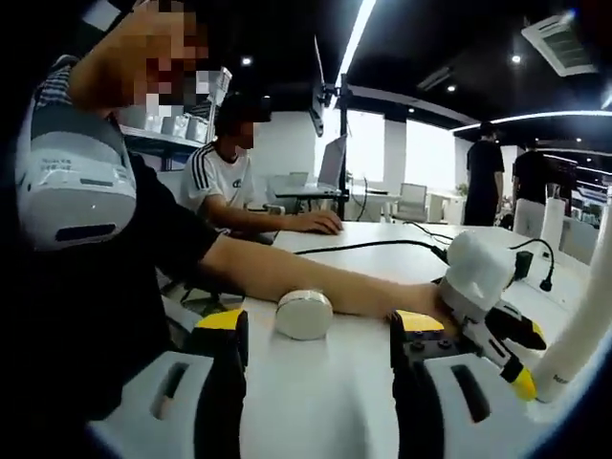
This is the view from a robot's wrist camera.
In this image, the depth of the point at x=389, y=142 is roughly 4.24 m.
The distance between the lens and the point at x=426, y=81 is 2.52 m.
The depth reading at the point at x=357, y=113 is 4.13 m.
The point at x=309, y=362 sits 0.16 m from the camera.
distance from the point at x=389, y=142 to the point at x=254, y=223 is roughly 4.47 m
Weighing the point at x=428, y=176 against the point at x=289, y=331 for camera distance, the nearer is the point at x=289, y=331.
